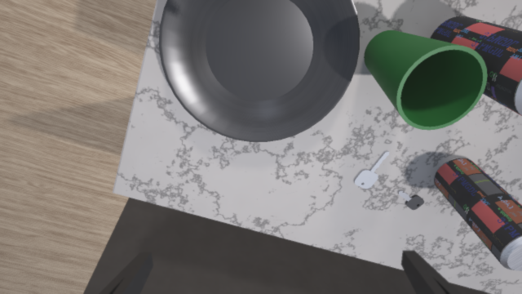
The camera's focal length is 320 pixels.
How far does the arm still need to advance before the fingertips are even with the key at pixel (369, 175)?

302 millimetres

Measure how far the key at pixel (412, 200) is from the gripper's fingertips.

394 millimetres

How far away along the pointing direction is the can at pixel (494, 53) from the gripper fingertips?

176 millimetres

How far away is the can at pixel (484, 208) from the hand's fingertips?

331 millimetres

